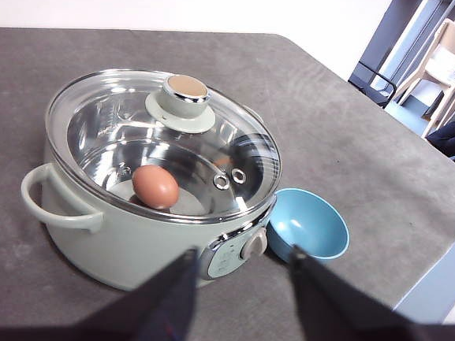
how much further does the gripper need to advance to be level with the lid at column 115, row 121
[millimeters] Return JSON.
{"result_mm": 299}
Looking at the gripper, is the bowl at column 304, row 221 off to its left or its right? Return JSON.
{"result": "right"}
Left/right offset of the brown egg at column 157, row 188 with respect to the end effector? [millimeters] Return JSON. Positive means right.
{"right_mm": -97}
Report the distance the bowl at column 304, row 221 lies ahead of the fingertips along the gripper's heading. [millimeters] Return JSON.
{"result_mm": 352}
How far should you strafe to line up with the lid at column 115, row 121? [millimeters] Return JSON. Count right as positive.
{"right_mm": -149}
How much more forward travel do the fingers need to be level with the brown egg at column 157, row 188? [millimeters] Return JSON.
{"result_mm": 255}
